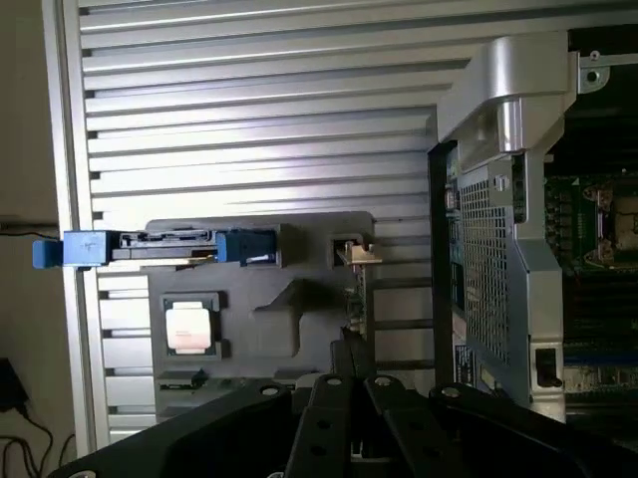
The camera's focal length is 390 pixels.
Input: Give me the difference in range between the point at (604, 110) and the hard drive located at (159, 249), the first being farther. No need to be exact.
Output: The additional distance from the camera to the point at (604, 110), beyond the hard drive located at (159, 249), is 99 mm.
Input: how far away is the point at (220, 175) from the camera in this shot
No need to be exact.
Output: In this image, the depth of the point at (220, 175) is roughly 379 mm.
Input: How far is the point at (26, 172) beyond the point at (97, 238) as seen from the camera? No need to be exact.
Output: Relative to the camera, the point at (26, 172) is deeper than the point at (97, 238) by 1039 mm.
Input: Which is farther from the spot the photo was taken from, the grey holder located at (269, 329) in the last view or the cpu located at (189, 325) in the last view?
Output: Of the grey holder located at (269, 329) in the last view and the cpu located at (189, 325) in the last view, the camera is farther from the cpu.
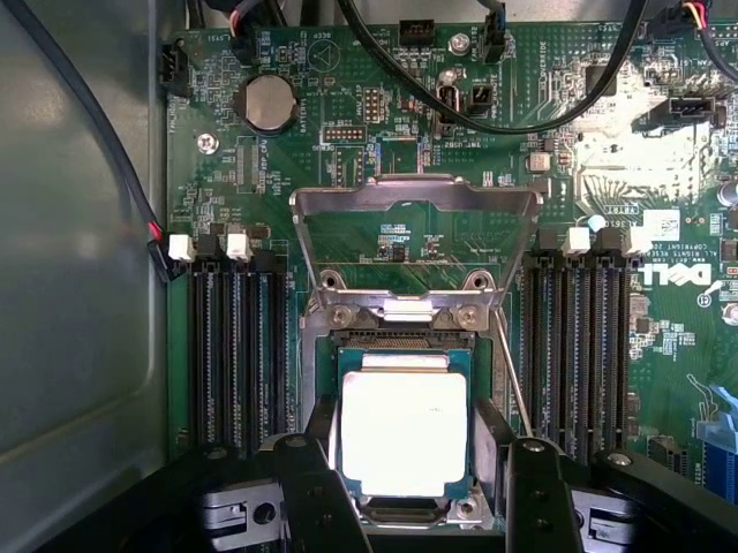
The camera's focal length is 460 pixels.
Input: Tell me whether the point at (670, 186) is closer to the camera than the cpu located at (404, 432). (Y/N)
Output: N
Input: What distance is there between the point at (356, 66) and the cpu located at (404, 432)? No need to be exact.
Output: A string stretched from the point at (356, 66) to the cpu located at (404, 432) would measure 132 mm.
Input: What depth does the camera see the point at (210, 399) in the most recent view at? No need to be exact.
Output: The image puts the point at (210, 399) in the most recent view at a depth of 173 mm.
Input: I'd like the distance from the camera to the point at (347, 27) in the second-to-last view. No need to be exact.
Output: The distance from the camera to the point at (347, 27) in the second-to-last view is 362 mm.
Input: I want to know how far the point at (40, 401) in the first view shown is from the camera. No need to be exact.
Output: The distance from the camera to the point at (40, 401) in the first view shown is 1310 mm.
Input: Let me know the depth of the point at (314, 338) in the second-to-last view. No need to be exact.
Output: The distance from the camera to the point at (314, 338) in the second-to-last view is 369 mm.
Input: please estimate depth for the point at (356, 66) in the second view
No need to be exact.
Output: The z-distance from the camera to the point at (356, 66) in the second view is 169 mm.
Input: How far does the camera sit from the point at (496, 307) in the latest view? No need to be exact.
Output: The point at (496, 307) in the latest view has a depth from the camera of 157 mm.
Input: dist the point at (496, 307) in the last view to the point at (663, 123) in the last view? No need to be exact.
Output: Straight-line distance, the point at (496, 307) in the last view to the point at (663, 123) in the last view: 91 mm.
